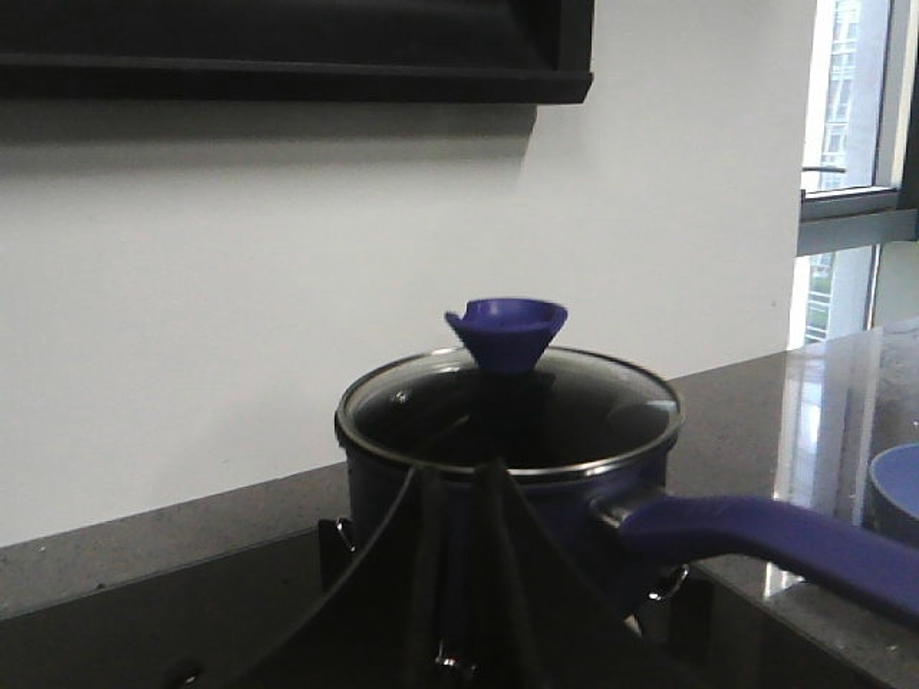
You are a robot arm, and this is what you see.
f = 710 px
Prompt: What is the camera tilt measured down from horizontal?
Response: 19 deg.

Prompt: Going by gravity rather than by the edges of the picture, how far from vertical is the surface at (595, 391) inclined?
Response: 87 deg.

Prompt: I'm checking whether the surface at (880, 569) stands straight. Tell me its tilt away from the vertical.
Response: 65 deg.

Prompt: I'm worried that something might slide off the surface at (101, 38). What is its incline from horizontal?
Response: 71 deg.

